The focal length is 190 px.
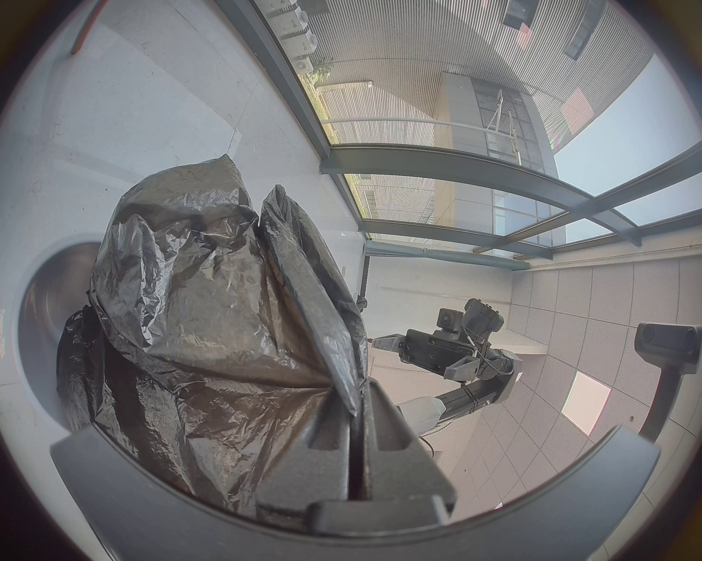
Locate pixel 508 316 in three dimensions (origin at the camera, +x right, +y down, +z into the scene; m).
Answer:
(3.182, 0.699, 3.116)

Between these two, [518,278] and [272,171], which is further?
[518,278]

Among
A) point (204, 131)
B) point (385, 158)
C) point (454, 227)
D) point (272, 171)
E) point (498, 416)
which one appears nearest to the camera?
point (204, 131)

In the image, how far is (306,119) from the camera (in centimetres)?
71.6

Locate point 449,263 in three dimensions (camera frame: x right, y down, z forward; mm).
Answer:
(1828, -337, 3284)

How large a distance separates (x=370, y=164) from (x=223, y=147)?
807 mm

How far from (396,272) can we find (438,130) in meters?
2.759

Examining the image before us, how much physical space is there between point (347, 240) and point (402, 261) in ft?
5.597

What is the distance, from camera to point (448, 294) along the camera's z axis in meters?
3.289

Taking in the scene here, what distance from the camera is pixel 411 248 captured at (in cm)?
304.2

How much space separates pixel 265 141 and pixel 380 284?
3.084 m

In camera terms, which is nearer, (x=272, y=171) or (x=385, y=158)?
(x=272, y=171)

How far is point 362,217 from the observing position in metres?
2.370

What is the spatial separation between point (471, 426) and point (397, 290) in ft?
12.746

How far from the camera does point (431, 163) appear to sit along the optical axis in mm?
924

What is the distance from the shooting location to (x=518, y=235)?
6.153 ft

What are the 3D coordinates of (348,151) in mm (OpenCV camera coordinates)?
(-13, -784, 1013)

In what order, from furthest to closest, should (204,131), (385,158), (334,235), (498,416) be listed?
(498,416) > (334,235) > (385,158) > (204,131)

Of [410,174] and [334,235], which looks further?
[334,235]

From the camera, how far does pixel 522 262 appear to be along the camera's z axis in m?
2.746

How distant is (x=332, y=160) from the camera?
103.5cm

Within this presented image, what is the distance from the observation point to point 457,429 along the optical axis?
342.1 cm

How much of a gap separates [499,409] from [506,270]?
289.1 centimetres
